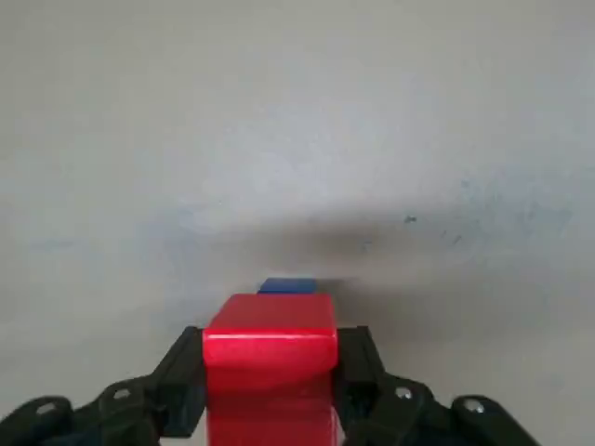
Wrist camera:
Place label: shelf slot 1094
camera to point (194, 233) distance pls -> 0.237 m
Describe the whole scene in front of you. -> Your black gripper fingers are on either side of a glossy red block at the bottom of the view. Part of a blue object shows just beyond the block. The rest of the view is a pale, mostly bare surface with soft shadows and a few small bluish marks.
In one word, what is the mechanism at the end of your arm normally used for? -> Gripping
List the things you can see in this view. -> Red block, blue object, black gripper fingers, pale surface
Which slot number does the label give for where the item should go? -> Slot 1094
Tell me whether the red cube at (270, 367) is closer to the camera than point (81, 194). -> Yes
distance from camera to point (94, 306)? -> 0.244 m
